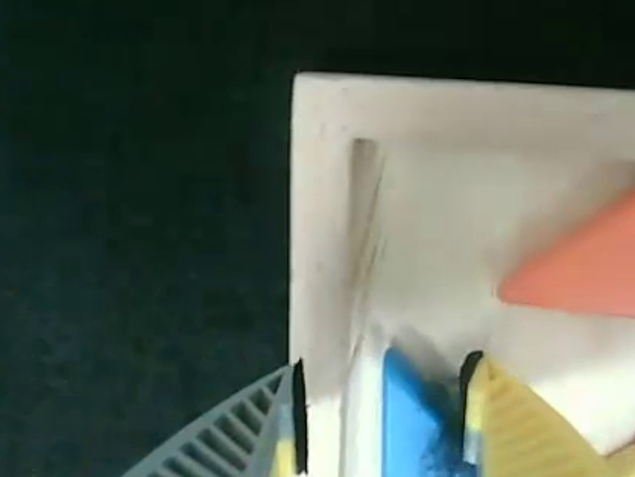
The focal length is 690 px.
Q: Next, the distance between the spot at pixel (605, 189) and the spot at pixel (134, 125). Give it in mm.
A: They're about 86 mm apart.
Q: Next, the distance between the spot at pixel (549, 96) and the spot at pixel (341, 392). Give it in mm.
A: They're about 66 mm apart.
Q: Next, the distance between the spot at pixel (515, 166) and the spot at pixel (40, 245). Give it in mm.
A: They're about 93 mm apart.
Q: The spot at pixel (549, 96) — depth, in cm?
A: Around 10.9 cm.
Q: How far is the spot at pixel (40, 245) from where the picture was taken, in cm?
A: About 14.0 cm.
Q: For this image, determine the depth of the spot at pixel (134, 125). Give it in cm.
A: 12.8 cm, roughly.
